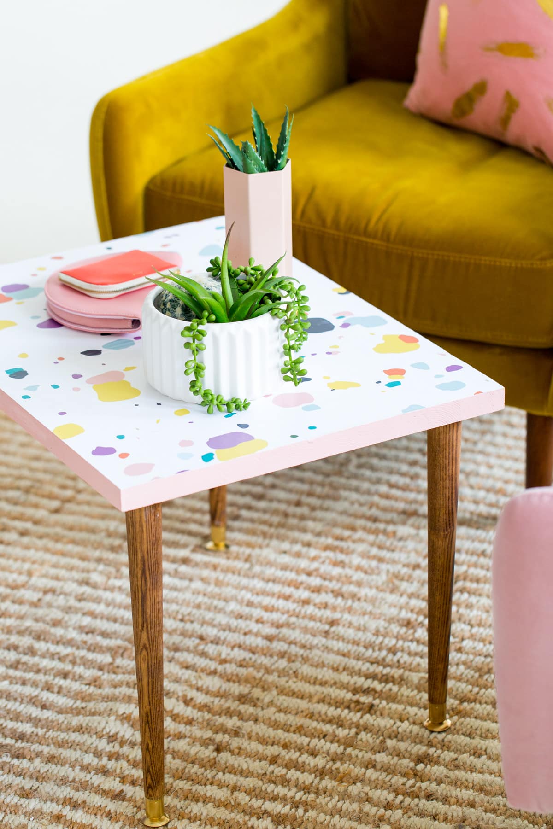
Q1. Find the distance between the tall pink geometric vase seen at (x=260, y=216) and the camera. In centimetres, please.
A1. It's 182.3 cm away.

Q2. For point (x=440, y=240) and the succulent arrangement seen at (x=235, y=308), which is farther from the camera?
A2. Probably point (x=440, y=240).

